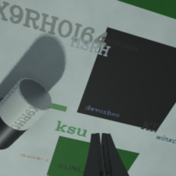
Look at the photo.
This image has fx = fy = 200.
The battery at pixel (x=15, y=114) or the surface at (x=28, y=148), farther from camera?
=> surface at (x=28, y=148)
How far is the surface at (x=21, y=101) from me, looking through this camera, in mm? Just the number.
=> 147
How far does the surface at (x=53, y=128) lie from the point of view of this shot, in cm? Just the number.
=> 20.3
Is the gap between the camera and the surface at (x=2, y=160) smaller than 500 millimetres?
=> Yep
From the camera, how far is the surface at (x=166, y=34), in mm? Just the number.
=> 155
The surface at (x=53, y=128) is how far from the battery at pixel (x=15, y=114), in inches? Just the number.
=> 2.3
